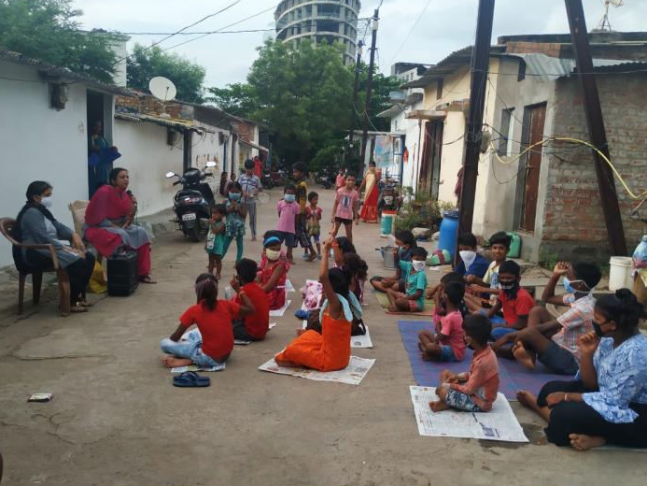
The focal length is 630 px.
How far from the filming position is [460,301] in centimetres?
584

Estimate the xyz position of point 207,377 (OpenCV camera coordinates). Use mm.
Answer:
(-935, 1082, 5053)

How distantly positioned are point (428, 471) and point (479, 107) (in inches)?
241

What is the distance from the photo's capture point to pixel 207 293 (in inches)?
207

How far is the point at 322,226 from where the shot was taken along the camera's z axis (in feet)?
55.3

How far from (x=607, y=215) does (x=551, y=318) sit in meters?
3.92

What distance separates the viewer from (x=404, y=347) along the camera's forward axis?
20.4 feet

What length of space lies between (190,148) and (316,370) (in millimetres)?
16749

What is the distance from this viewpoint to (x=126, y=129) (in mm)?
14310

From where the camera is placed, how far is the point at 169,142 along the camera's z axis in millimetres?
18130

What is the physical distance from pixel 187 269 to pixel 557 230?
577 cm

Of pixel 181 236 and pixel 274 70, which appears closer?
pixel 181 236

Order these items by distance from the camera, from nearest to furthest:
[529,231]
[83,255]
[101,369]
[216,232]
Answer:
[101,369] → [83,255] → [216,232] → [529,231]

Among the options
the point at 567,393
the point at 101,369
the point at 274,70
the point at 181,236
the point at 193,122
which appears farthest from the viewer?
the point at 274,70

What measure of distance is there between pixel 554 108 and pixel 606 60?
3.50 feet

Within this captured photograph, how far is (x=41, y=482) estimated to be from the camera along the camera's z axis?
3366 mm

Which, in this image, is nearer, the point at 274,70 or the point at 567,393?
the point at 567,393

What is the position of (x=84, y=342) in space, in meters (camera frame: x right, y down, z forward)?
(-2.28, 0.95, 5.98)

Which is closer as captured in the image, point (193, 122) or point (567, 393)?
point (567, 393)

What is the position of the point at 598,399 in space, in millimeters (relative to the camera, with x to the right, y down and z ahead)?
(1714, 973, 3889)

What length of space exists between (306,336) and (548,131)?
19.9ft

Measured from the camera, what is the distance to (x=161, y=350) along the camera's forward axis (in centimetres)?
552

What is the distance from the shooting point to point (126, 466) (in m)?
3.58
